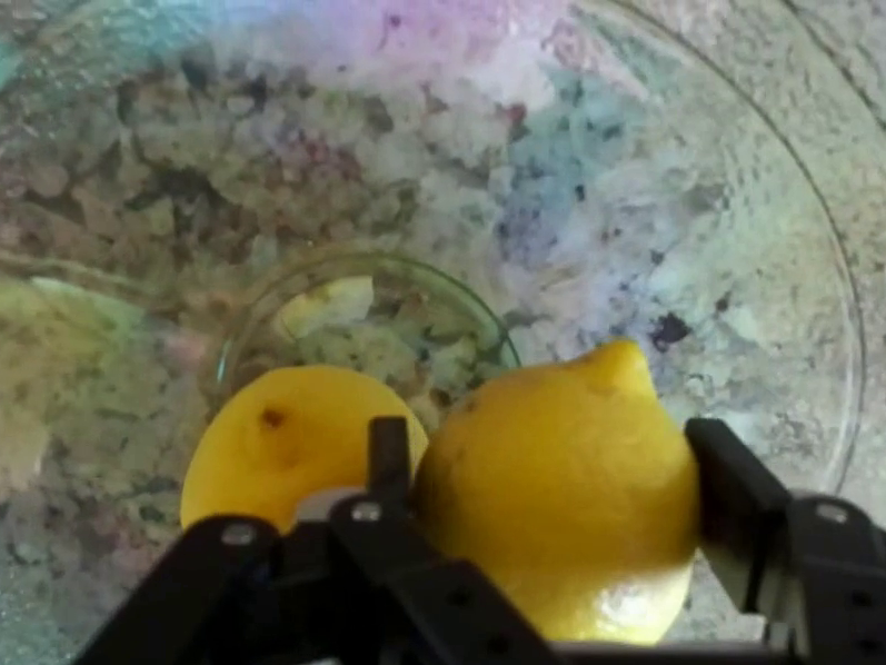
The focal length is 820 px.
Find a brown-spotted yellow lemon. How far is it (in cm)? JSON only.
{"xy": [280, 445], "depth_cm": 17.3}
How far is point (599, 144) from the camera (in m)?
0.212
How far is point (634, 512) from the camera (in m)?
0.144
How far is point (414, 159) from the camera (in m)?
0.217
